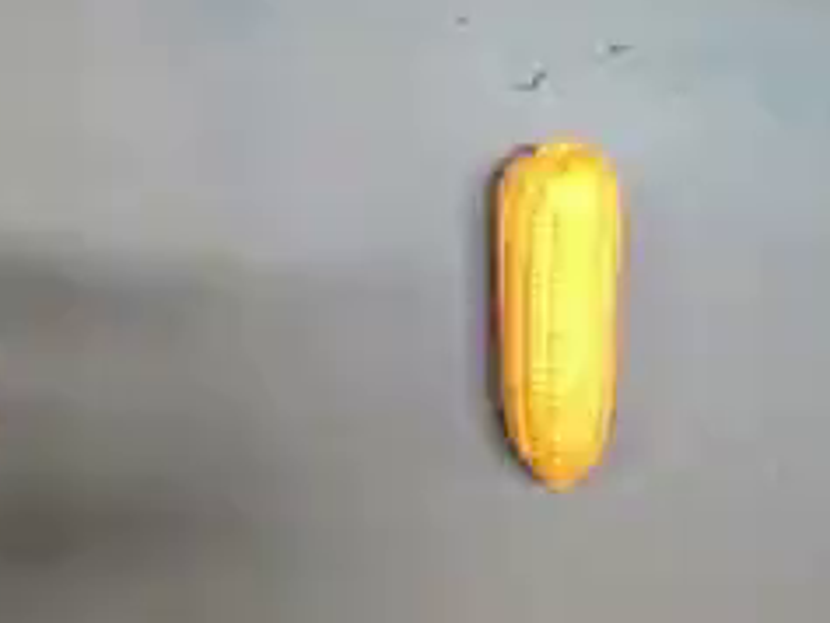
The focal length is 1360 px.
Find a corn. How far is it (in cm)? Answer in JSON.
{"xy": [558, 232], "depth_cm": 50.5}
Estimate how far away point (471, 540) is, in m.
0.570
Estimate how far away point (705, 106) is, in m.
0.535
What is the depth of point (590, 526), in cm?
56.8
